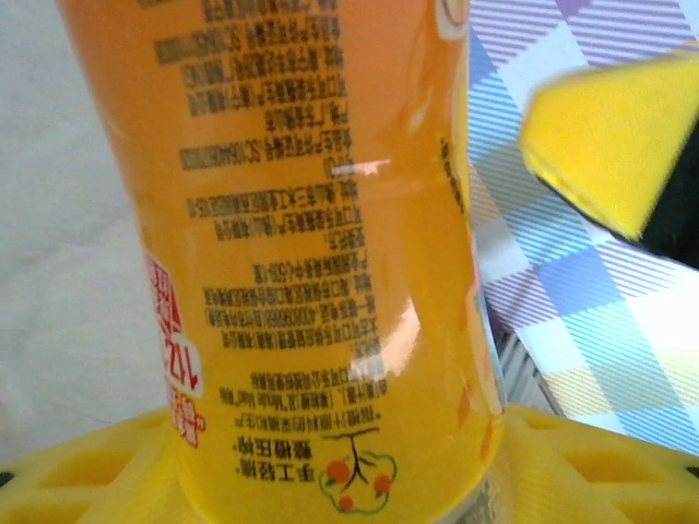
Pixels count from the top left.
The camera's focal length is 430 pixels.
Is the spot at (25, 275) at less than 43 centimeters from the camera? Yep
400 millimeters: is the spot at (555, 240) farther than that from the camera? Yep
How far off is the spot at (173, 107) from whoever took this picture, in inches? 2.1 inches
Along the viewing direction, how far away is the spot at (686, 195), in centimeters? 14.0 centimeters
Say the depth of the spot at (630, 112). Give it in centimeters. 12.3 centimeters
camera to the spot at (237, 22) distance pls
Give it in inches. 1.9 inches
